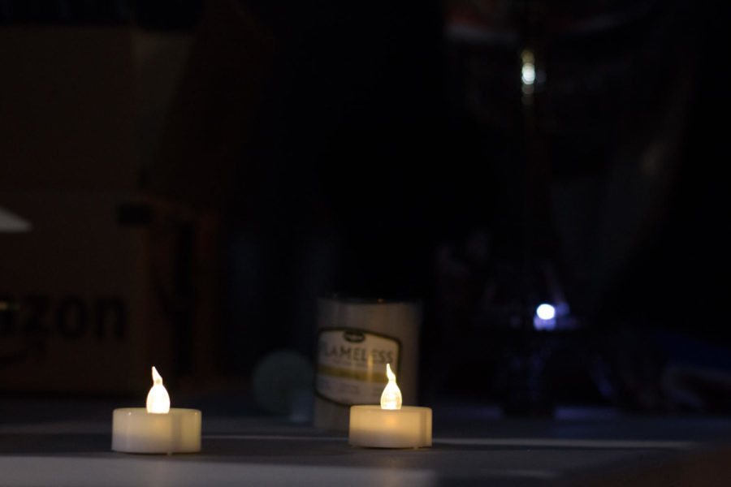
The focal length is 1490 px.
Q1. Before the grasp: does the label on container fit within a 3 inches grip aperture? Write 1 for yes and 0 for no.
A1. 1

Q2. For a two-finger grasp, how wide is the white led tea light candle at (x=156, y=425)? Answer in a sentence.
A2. My estimate is 1.4 inches.

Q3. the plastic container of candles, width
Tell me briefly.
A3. Just about 2.3 inches.

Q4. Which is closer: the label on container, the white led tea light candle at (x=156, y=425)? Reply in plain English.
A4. The white led tea light candle, by the look of it.

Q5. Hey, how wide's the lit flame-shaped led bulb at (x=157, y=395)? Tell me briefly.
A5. About 0.3 inches, judging by the image.

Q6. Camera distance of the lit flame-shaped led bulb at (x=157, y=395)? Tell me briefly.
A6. 24.4 inches.

